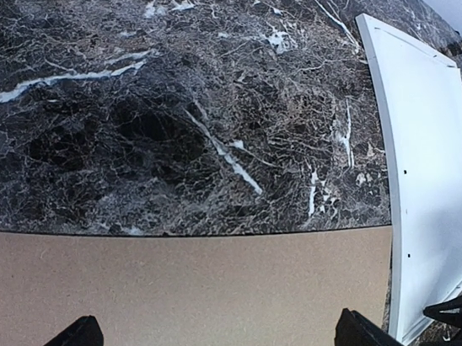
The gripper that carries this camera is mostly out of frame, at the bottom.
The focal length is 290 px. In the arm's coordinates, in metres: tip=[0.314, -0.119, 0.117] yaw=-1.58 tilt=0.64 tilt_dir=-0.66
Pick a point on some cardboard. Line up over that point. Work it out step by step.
Cardboard: pixel (243, 308)
Where the gripper would land: (155, 272)
Offset right in the image ≈ 0.066 m
Offset up in the image ≈ -0.036 m
Image right, in the arm's axes = (cos(yaw), sin(yaw)) = (cos(-1.58), sin(-1.58)) = (-0.009, -1.000)
Image up, in the arm's axes = (-sin(yaw), cos(yaw)) = (1.000, -0.009)
Move = offset right * image right + offset up * image up = 0.066 * (-0.009, -1.000) + (-0.036) * (1.000, -0.009) = (-0.037, -0.066) m
Goal = tip + move = (0.314, -0.119) + (-0.037, -0.066) = (0.277, -0.185) m
Distance to move = sqrt((-0.037)^2 + (-0.066)^2) = 0.076 m
Lined up already (within 0.02 m)? 0.076 >= 0.02, so no
